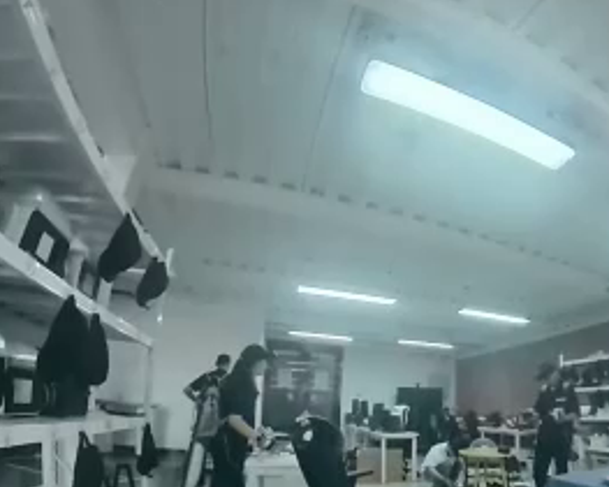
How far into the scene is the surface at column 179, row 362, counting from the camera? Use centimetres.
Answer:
Approx. 521.3 centimetres
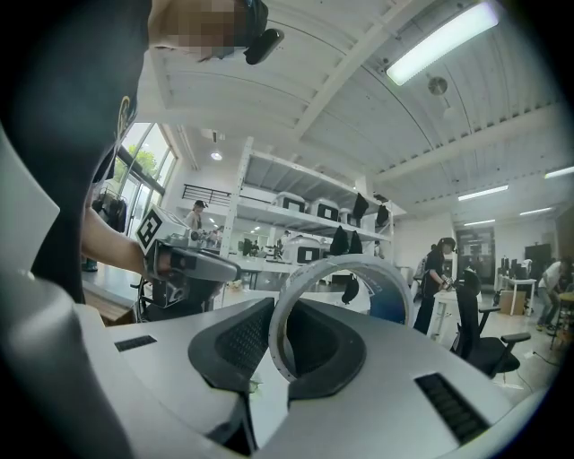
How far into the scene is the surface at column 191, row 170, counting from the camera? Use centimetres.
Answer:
Approx. 568.6 centimetres
